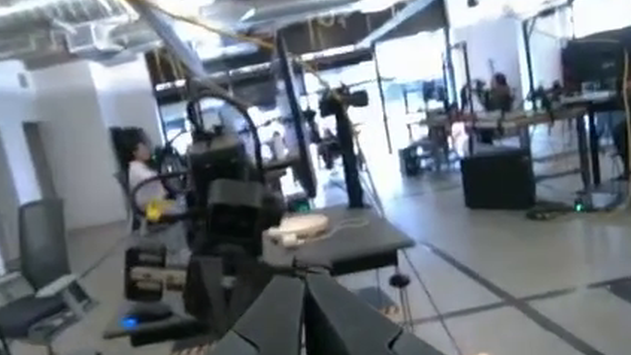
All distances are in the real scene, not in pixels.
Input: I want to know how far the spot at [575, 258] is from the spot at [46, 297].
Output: 375 centimeters.
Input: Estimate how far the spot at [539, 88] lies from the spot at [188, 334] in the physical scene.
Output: 536 centimeters.
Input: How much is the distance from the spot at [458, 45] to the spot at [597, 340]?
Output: 434 centimeters.
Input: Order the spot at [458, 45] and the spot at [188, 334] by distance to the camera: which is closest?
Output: The spot at [188, 334].
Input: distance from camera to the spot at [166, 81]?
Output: 557 centimeters.
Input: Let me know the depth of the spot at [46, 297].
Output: 275 centimeters.
